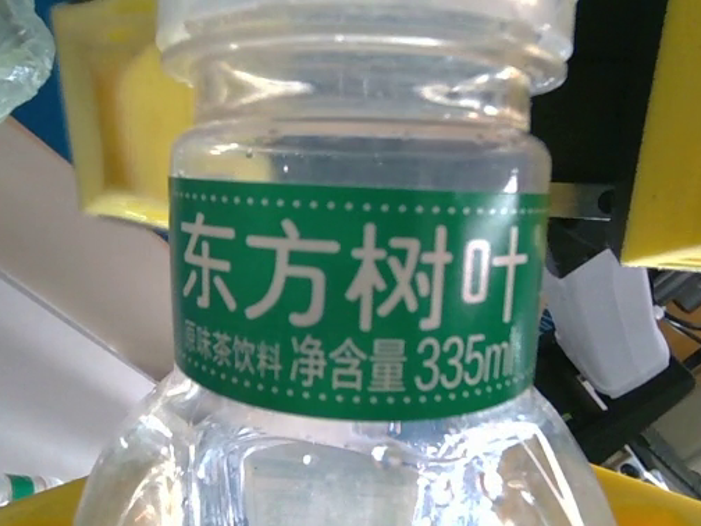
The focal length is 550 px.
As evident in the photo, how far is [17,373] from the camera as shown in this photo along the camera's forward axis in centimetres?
51.9

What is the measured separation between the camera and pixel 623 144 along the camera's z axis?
0.389 feet

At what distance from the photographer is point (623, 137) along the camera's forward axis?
11.9cm

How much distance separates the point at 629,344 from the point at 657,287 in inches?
14.95

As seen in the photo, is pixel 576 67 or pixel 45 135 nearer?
pixel 576 67

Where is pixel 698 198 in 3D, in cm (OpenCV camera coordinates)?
(4.6, -0.8, 7.3)

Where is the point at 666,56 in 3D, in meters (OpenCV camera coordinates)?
(0.051, -0.033, 0.091)

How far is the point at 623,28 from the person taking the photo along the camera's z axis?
0.375 ft

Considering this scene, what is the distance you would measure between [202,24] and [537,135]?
0.087 m

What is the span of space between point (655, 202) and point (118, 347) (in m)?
0.744

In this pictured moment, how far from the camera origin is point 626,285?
1.073 feet

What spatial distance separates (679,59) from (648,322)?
0.317 meters

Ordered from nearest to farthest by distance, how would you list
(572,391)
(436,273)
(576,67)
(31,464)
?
(436,273)
(576,67)
(572,391)
(31,464)

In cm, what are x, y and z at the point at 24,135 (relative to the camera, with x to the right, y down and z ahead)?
(-37.3, -14.6, 61.1)

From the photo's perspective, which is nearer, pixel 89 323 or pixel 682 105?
pixel 682 105

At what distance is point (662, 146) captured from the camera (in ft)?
0.287

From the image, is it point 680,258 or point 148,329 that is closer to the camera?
point 680,258

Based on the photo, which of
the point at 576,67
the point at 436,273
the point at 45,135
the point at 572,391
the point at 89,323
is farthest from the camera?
the point at 89,323

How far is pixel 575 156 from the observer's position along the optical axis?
0.427ft

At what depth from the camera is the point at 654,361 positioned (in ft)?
1.240

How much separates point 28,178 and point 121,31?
2.210 feet

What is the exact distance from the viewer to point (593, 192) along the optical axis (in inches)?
5.21

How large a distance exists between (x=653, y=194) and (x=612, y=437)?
372mm
